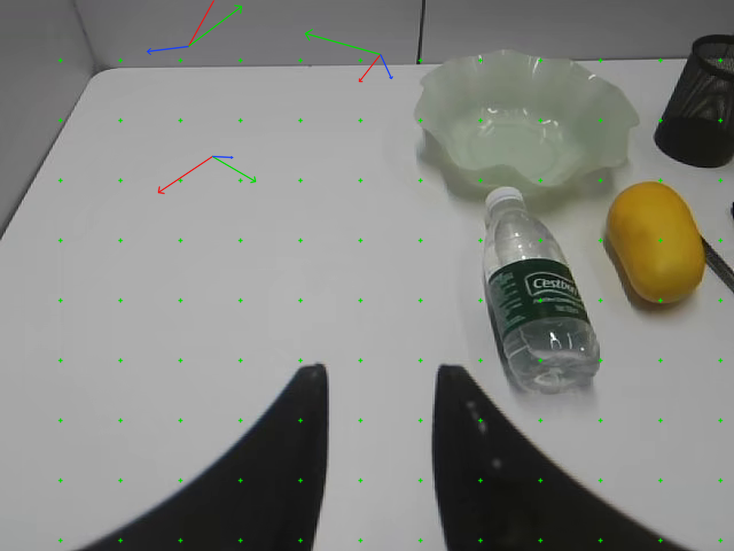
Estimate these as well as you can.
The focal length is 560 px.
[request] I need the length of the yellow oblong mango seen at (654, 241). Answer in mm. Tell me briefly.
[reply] 100 millimeters or so.
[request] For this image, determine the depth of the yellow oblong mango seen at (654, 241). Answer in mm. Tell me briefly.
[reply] 427 millimeters, roughly.
